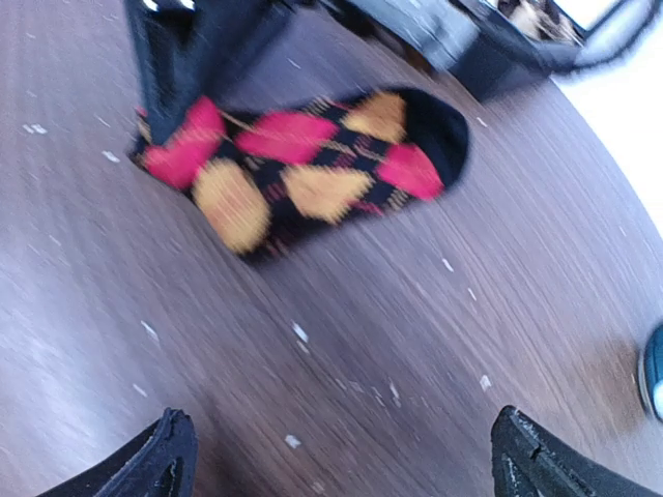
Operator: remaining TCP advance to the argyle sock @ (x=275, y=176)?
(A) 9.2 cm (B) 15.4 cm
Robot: A
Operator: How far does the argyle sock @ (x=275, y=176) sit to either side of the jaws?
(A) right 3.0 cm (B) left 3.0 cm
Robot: B
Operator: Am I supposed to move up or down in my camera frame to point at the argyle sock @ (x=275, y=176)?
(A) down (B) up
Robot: B
